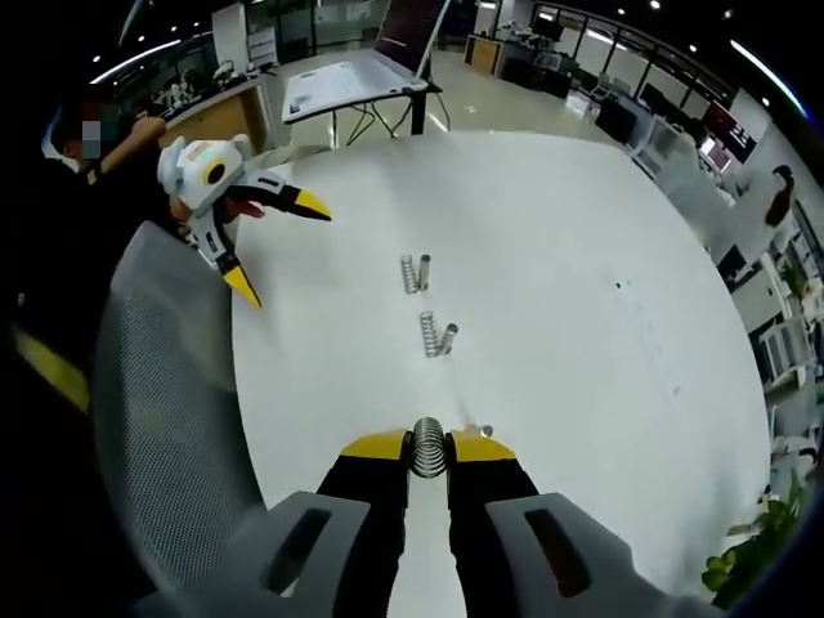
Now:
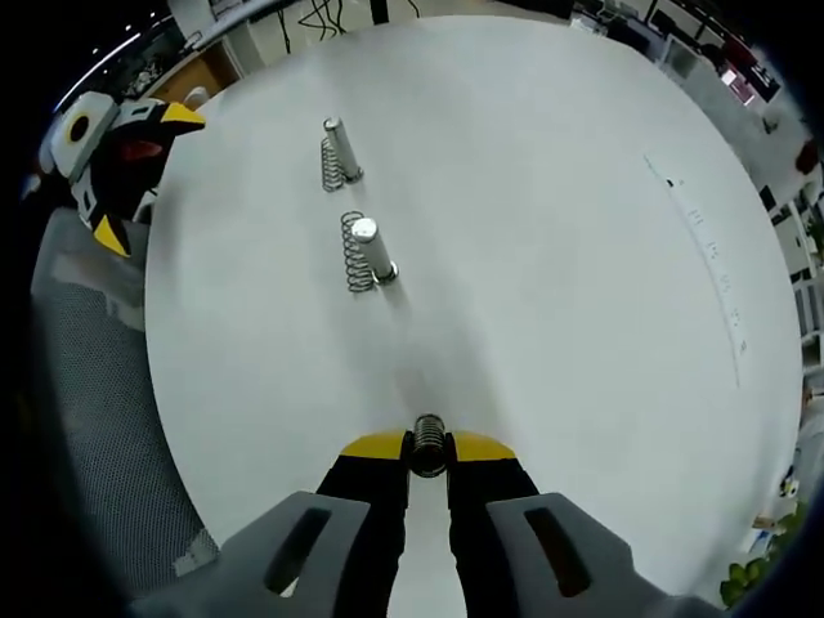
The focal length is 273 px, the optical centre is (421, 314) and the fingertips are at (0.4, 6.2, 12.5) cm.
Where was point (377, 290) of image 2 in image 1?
[437, 357]
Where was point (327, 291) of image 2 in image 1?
[393, 348]
